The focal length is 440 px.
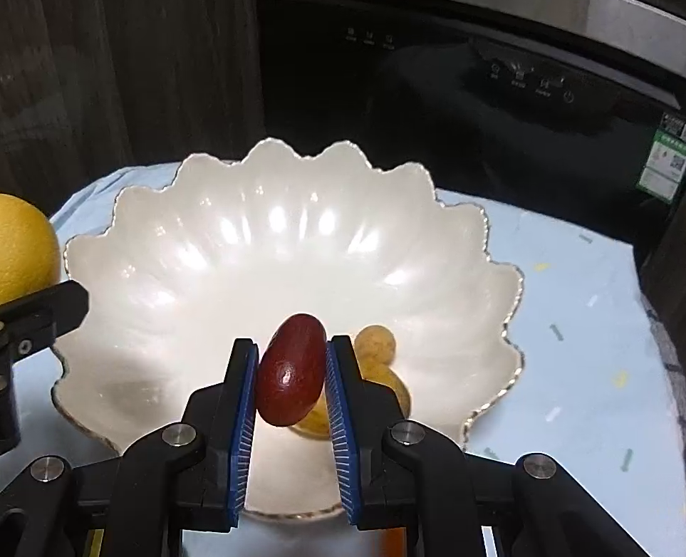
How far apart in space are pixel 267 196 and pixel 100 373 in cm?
18.7

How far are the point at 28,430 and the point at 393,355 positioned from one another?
0.784ft

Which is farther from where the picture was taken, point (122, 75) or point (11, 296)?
point (122, 75)

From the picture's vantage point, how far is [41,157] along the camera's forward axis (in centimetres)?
43.7

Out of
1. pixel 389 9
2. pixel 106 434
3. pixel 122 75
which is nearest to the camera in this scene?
pixel 106 434

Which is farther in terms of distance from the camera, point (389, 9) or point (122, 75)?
point (122, 75)

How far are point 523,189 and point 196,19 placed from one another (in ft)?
1.600

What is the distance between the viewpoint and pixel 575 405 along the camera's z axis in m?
0.253

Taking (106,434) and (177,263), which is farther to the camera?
(177,263)

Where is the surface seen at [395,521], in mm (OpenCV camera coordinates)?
(11, 45, 73)

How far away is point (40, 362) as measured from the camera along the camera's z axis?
25.4 cm

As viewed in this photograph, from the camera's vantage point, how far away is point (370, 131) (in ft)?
1.828

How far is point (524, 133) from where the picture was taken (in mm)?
422

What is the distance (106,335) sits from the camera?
0.808 ft

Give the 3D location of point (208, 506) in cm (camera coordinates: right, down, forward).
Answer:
(-2.2, 4.0, 6.6)

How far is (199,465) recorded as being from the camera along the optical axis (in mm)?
74

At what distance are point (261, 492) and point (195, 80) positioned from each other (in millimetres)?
572

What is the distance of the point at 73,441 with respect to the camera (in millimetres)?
221

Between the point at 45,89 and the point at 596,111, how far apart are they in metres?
0.607

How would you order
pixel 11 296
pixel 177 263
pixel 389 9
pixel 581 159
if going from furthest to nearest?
pixel 389 9
pixel 581 159
pixel 177 263
pixel 11 296

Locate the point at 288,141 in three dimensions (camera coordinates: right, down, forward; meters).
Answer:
(-0.085, -0.217, 0.668)

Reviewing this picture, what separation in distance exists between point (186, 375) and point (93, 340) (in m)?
0.062

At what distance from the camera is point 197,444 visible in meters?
0.075
